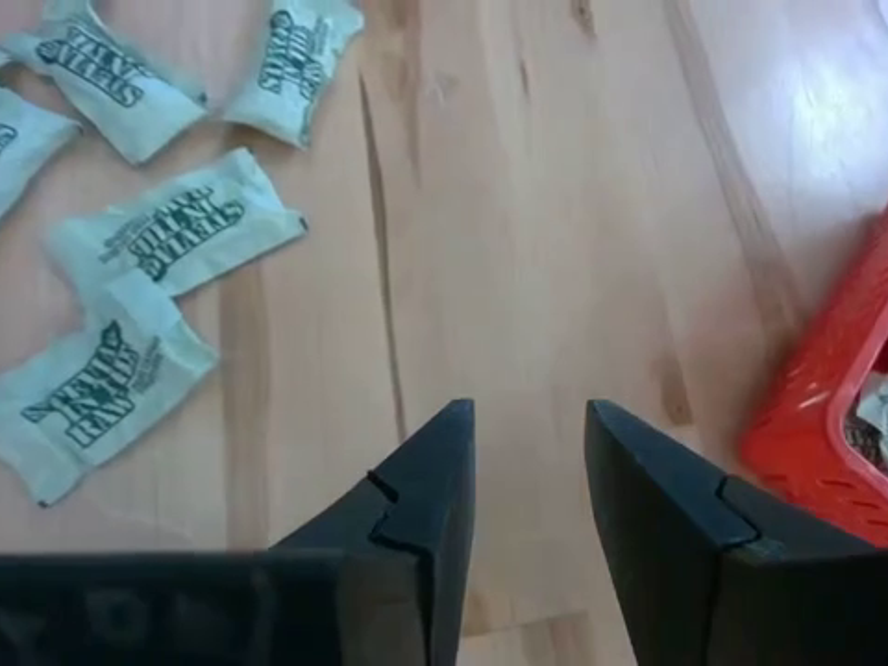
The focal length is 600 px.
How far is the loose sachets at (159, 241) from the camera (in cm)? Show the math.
True span ≈ 5.6 cm
Edge pixels: (71, 279), (276, 193)
Span in the image = √((276 − 71)² + (279 − 193)²) = 222 px
Depth = focal length × true span ÷ span in the image = 600 × 5.6 ÷ 222 = 15.1 cm
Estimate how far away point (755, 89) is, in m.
0.229
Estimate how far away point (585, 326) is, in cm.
18.1
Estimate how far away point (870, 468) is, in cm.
12.2
